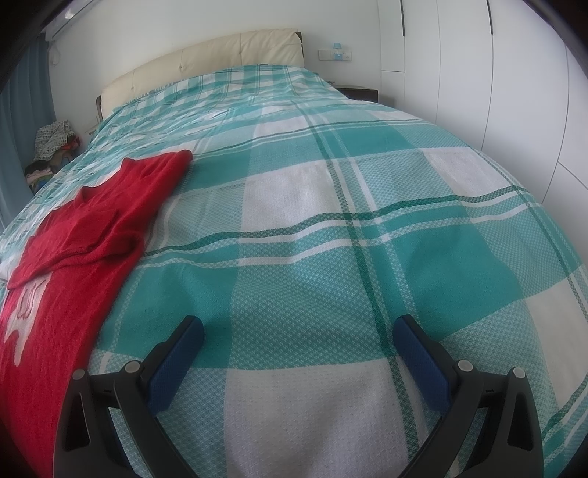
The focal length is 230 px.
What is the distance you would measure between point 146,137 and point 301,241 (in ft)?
2.720

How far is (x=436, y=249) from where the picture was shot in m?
0.113

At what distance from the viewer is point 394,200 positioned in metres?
0.143

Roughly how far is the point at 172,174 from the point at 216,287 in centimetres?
15.5

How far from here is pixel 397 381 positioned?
2.82 inches

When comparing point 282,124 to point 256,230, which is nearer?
point 256,230

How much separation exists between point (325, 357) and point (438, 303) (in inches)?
2.37

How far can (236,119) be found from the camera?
393 millimetres

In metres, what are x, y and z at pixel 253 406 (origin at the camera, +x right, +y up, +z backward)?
(-0.016, -0.058, -0.069)

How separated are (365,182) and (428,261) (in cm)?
8.0

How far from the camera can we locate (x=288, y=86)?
82.7cm

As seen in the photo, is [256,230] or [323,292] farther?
[256,230]

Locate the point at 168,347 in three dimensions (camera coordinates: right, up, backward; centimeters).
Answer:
(-4.9, -3.6, -7.1)

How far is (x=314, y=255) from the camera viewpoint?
127 millimetres

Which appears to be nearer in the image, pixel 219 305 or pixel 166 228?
pixel 219 305

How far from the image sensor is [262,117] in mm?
349

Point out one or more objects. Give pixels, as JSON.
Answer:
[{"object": "red sweater", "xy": [85, 228]}]

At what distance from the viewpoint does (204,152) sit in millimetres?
261
